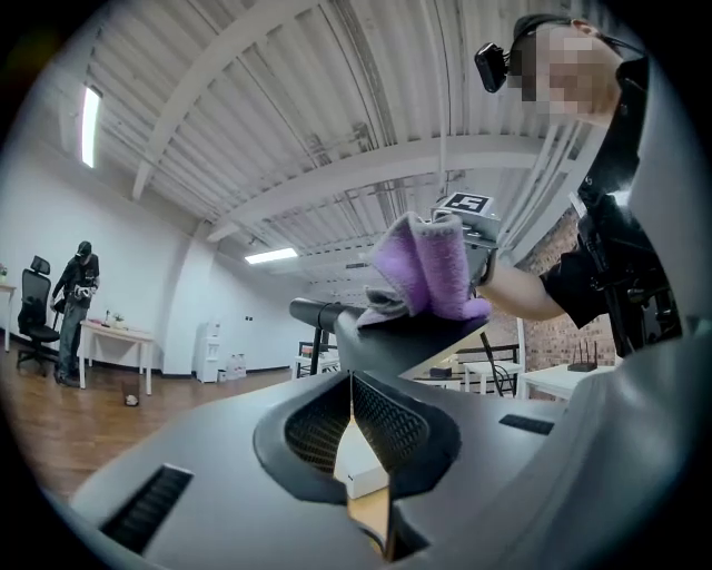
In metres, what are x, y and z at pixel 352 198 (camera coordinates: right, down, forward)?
(-0.021, -1.182, 2.197)

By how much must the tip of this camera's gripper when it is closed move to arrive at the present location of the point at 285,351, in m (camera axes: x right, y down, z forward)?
(-2.025, 1.955, 4.467)

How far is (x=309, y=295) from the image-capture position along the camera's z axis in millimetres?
5765

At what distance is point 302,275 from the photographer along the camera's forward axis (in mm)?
5098

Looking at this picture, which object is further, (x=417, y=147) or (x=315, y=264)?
(x=315, y=264)

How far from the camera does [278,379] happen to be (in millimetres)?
3431

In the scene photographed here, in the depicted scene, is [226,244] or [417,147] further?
[226,244]

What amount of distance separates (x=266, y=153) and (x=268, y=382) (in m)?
4.016

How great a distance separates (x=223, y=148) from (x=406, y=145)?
2067mm

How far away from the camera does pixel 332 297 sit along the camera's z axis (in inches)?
213.52

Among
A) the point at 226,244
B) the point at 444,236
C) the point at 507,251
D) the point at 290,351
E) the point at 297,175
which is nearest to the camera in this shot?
the point at 444,236

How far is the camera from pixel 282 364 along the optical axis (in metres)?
4.363

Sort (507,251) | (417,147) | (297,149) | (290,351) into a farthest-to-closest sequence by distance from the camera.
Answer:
(290,351) > (507,251) > (297,149) > (417,147)

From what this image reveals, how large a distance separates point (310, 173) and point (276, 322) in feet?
12.937

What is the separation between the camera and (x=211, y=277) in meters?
2.846

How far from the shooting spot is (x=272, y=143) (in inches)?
55.29

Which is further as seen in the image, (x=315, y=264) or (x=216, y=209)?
(x=315, y=264)

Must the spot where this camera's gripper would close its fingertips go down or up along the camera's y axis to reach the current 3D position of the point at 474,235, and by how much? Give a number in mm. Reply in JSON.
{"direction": "up", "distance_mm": 113}

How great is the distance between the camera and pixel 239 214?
218.5 cm

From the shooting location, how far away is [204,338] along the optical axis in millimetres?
2381

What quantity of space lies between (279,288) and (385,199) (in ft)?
12.519

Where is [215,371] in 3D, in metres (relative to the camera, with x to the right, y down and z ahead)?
(-2.549, 1.623, 2.367)

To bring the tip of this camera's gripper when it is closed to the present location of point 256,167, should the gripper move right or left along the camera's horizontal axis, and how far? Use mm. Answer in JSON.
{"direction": "left", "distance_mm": 1222}

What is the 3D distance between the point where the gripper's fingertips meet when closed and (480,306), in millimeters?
97

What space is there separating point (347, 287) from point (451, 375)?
4005 mm

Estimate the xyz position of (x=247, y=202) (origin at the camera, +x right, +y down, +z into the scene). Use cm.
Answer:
(-164.4, -126.5, 220.7)

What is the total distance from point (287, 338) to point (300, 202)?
4130 millimetres
